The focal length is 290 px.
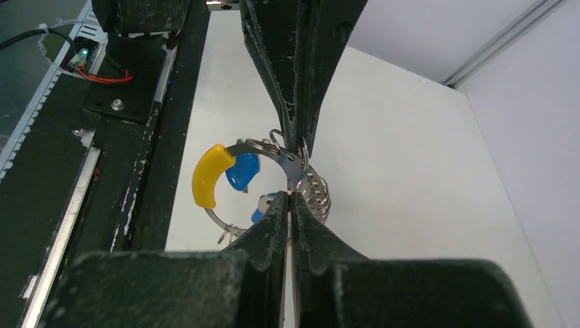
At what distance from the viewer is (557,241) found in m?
0.567

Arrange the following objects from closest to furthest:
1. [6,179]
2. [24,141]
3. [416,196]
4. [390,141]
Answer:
[6,179] → [24,141] → [416,196] → [390,141]

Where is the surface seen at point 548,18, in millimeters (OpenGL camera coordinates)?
(574, 328, -655)

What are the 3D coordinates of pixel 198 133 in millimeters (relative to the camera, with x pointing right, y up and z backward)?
(-129, 42, -405)

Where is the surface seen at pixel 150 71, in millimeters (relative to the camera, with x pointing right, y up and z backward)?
(-193, 126, -397)

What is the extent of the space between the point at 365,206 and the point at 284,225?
390mm

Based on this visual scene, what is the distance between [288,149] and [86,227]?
10.00 inches

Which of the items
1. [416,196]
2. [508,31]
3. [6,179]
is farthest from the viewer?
[508,31]

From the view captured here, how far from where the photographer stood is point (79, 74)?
0.360 m

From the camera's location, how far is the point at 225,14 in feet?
1.794

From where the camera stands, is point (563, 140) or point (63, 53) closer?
point (63, 53)

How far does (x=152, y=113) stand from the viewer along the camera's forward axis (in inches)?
15.12

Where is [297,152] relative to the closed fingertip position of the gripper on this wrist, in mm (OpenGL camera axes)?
(4, 24, -13)

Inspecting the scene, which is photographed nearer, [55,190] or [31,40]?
[55,190]

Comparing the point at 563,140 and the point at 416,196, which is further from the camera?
the point at 563,140

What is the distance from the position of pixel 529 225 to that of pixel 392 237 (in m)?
0.375

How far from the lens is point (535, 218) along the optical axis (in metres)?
0.608

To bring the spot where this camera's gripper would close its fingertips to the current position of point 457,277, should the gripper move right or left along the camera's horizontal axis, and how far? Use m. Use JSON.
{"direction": "right", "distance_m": 0.020}

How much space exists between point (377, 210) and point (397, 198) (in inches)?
2.28

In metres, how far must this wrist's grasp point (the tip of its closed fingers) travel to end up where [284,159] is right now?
0.025

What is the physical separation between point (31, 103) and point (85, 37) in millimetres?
125

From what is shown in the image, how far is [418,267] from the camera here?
3.3cm

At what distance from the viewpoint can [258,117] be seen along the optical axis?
0.462 metres

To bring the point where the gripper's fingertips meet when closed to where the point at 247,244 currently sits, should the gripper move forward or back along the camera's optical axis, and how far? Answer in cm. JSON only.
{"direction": "back", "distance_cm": 6.7}

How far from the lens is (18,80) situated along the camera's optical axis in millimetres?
330

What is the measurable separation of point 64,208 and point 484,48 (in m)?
0.935

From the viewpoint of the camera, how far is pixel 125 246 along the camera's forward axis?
1.003 feet
